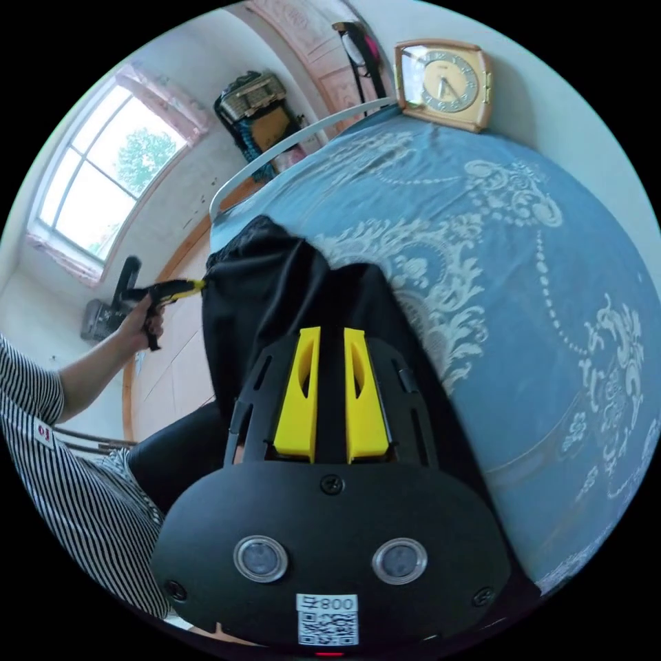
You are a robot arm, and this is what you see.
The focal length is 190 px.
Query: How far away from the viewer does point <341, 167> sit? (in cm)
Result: 58.3 centimetres.
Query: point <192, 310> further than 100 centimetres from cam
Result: Yes.
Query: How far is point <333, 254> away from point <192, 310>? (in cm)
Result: 262.1 centimetres.
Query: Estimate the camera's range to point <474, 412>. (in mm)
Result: 250 millimetres.
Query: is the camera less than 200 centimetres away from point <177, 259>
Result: No.
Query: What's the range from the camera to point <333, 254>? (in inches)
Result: 17.9 inches.
